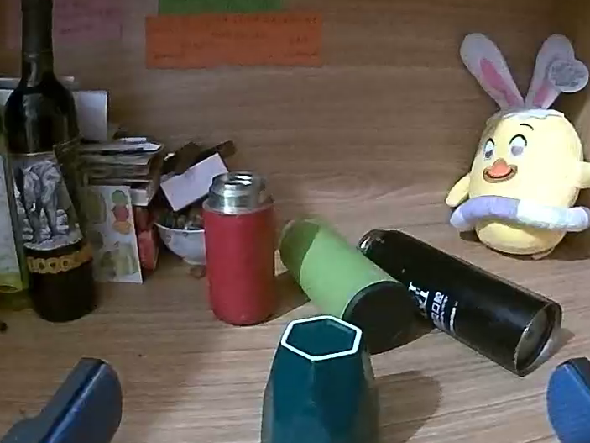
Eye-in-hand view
### To list the red flask located at (240, 209) after the wine bottle located at (39, 111) when naming things across the image from one edge to the other, which edge, right or left, do you begin at?
left

### After rotating this photo by 360 degrees, is the red flask located at (240, 209) to the left or right of the wine bottle located at (39, 111)?
right

### If y coordinates were measured upward from the bottom edge of the photo, which of the wine bottle located at (39, 111) or the red flask located at (240, 209) would have the smaller y?
the red flask

### Rotating the picture 90 degrees counterclockwise, which would sit farther left, the wine bottle located at (39, 111) or the red flask located at (240, 209)?
the wine bottle

